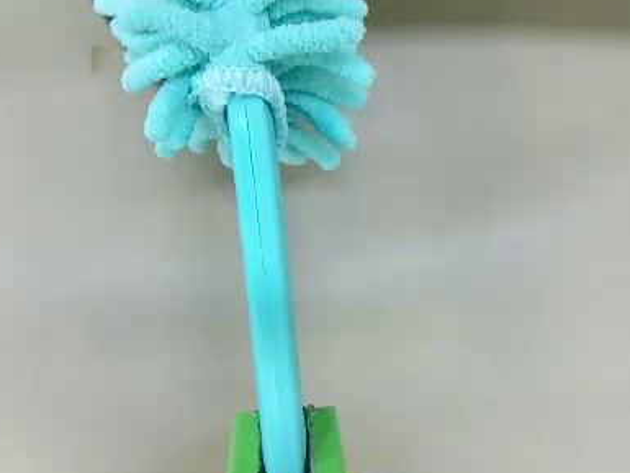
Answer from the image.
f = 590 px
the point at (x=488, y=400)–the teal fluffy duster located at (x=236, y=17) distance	17.1 cm
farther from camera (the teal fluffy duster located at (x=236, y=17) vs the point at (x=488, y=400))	the point at (x=488, y=400)
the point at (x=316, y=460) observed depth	11.9 cm
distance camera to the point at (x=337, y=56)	14.9 cm
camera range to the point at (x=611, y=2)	25.4 cm
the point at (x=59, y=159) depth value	23.3 cm
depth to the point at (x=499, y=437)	22.2 cm
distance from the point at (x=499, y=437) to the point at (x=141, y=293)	15.4 cm
